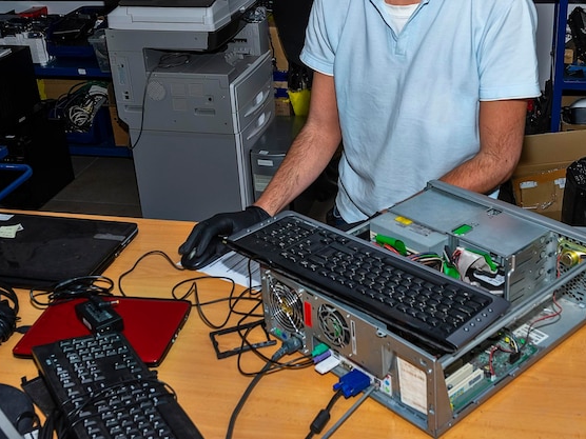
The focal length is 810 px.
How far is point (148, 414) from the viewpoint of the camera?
43.3 inches

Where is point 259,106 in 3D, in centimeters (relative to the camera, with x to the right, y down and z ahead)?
(-13, -46, 328)

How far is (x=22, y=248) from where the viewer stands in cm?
158

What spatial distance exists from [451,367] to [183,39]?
2.13m

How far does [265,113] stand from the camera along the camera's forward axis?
3354mm

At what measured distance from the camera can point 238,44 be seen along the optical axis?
329 cm

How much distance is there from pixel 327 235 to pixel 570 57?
2.35m

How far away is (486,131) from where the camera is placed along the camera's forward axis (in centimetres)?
158

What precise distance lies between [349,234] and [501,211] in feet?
0.77

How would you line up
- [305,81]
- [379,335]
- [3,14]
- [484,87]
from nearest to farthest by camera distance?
[379,335] → [484,87] → [305,81] → [3,14]

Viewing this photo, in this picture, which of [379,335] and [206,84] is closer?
[379,335]

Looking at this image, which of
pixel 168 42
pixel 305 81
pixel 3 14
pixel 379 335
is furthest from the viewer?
pixel 3 14

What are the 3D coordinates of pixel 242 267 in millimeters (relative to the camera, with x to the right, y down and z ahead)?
(-94, 91, 1520)

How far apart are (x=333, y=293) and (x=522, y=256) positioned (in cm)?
27

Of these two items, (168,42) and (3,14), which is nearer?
(168,42)

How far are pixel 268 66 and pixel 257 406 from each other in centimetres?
233

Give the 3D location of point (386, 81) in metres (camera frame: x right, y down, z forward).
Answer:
(0.19, -0.29, 1.68)

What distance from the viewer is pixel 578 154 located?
3055 mm

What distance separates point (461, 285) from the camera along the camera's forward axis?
1.08 meters

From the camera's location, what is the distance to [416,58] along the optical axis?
5.30 ft

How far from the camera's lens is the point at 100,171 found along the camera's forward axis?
4174 mm

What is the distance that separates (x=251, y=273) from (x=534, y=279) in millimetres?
523

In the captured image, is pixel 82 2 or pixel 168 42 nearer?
pixel 168 42
